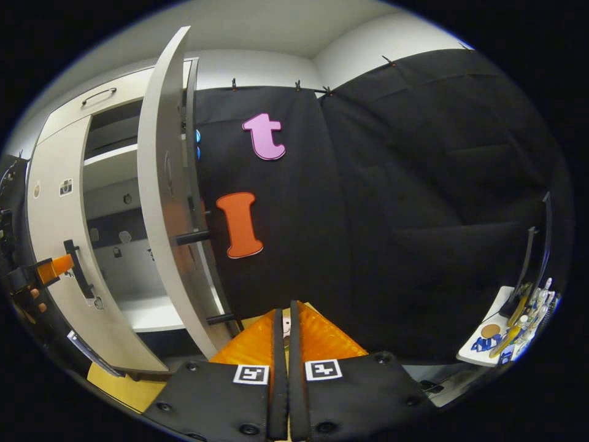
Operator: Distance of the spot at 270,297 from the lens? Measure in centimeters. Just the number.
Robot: 97.3
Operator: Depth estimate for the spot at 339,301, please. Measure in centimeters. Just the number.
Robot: 114.7
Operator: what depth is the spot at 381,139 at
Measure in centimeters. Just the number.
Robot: 86.2
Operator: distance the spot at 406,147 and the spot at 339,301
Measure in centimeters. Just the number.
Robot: 107.7
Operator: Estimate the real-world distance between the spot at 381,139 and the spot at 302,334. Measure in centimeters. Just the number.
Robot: 104.2
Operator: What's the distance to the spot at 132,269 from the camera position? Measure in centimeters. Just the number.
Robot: 50.9
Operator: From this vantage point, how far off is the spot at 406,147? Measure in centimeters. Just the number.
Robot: 76.8
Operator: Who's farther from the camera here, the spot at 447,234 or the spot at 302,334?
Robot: spot at 447,234
